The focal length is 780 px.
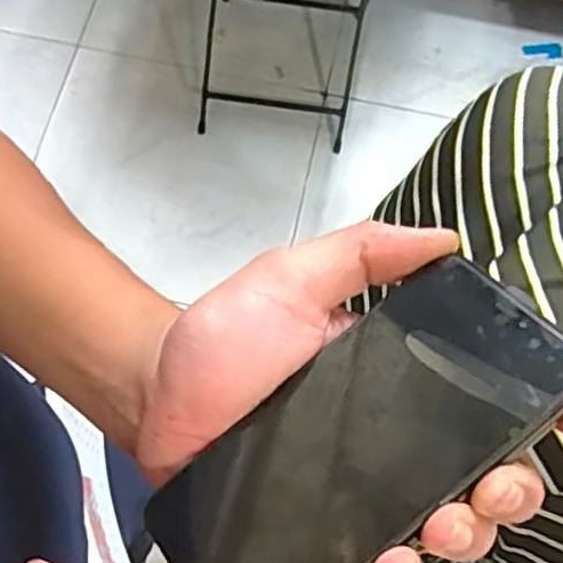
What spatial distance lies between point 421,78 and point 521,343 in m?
1.668

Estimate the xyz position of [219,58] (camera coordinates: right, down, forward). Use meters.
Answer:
(-0.144, -0.496, 1.796)

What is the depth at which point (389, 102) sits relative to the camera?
1803mm

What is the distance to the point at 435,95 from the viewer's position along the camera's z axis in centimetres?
180.3

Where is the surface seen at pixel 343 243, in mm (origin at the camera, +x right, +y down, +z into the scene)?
(21, -12, 276)

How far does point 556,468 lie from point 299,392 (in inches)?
11.79

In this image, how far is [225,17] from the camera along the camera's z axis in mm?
1816

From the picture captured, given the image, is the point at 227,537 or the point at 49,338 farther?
the point at 49,338

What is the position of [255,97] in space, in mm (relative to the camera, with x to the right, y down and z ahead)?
(-63, -399, 1755)

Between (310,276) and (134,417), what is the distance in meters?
0.083

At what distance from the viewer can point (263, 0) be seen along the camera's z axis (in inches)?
72.18

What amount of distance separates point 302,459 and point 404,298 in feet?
0.218

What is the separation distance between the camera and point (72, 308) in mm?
307

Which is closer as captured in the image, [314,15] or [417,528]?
[417,528]

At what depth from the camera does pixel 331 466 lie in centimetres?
24.8

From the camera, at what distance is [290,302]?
0.267 meters

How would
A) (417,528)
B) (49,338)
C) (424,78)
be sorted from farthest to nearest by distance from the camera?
1. (424,78)
2. (49,338)
3. (417,528)

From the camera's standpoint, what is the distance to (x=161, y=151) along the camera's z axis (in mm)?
1694

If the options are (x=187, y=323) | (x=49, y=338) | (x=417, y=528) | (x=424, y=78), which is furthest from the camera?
(x=424, y=78)

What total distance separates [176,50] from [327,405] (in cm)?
164.2

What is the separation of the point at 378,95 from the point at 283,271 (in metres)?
1.609

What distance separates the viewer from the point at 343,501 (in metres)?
0.240
